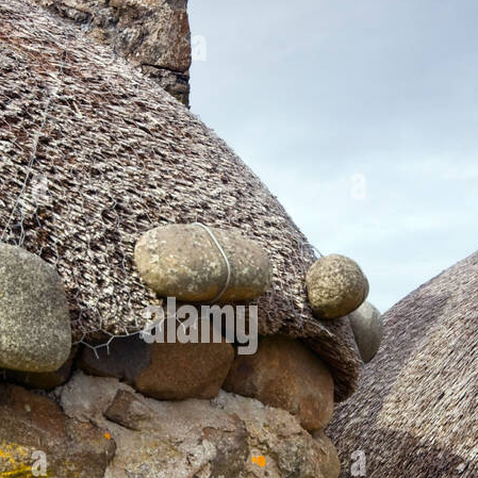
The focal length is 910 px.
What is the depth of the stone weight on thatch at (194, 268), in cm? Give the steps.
Opposite edges: (134, 263), (271, 263)
Physical size ≈ 29.3 cm
Apparent size = 271 − 134 = 137 px
Depth = focal length × physical size ÷ apparent size = 910 × 29.3 ÷ 137 = 194.6 cm
